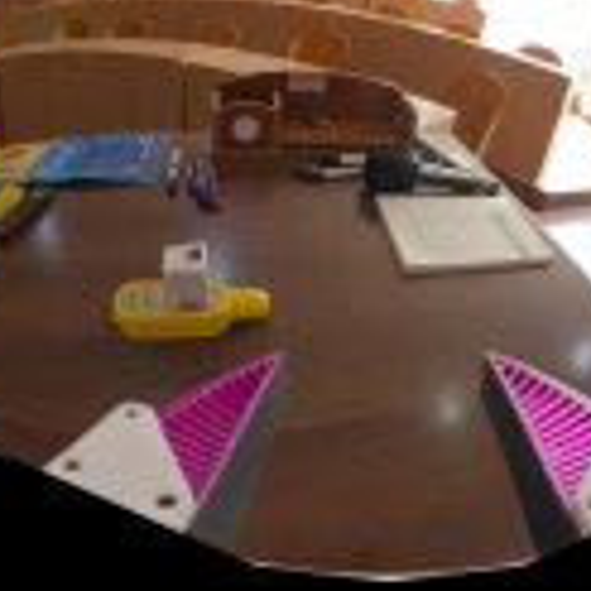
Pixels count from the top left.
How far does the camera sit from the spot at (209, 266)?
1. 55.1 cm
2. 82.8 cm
1
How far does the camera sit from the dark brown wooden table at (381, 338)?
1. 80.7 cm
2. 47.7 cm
2
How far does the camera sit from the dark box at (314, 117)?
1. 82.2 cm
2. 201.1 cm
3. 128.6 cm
1
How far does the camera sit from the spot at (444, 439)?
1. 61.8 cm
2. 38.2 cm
2
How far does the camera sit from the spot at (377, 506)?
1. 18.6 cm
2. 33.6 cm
2
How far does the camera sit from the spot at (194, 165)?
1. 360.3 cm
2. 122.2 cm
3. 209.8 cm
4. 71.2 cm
4
